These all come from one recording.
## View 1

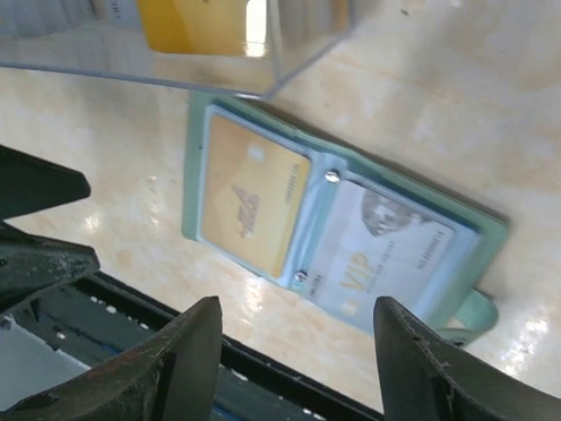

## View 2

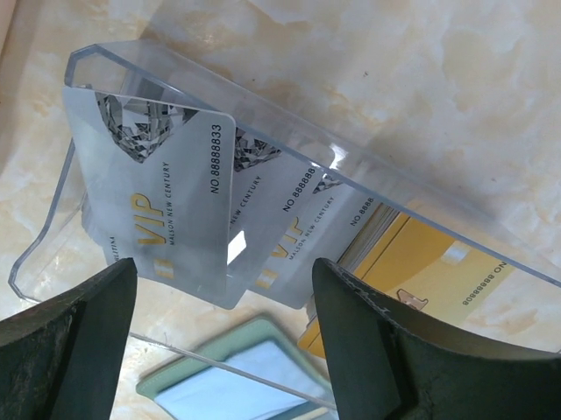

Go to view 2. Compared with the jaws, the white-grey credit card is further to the left in the image.
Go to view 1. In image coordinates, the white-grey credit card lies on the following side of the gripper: right.
